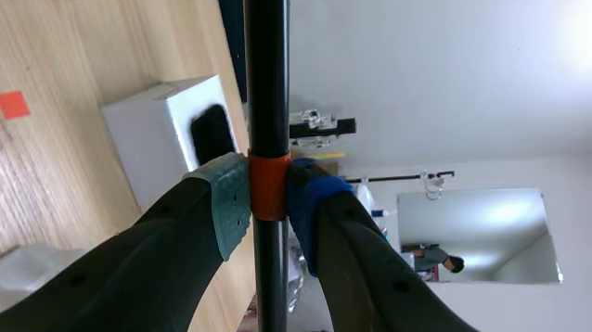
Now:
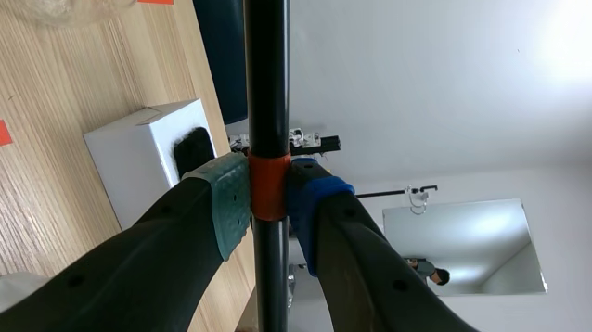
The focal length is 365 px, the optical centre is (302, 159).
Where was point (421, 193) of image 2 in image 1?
[437, 178]
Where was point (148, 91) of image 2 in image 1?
[164, 65]
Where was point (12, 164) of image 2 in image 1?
[30, 136]
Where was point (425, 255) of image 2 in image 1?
[438, 241]
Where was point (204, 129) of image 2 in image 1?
[221, 106]
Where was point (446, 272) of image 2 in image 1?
[460, 259]
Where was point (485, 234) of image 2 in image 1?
[501, 222]
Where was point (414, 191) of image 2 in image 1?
[430, 176]
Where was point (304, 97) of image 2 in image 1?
[322, 78]
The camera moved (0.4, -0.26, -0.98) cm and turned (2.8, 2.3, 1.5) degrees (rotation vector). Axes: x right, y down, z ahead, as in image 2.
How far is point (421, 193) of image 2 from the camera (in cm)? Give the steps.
Same point in image 1: (437, 178)
Lens distortion: small
Corrected for the turn = (437, 178) rotated by (-2.8, -2.3, -1.5) degrees = (422, 192)
Parallax in x = 422 - 421 = 1 px, too small to triangulate
Estimated depth: about 252.3 cm
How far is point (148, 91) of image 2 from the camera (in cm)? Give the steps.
Same point in image 1: (164, 65)
Lens distortion: small
Corrected for the turn = (164, 65) rotated by (-2.8, -2.3, -1.5) degrees = (146, 86)
Parallax in y = 86 - 91 = -5 px, too small to triangulate
Estimated depth: about 45.9 cm
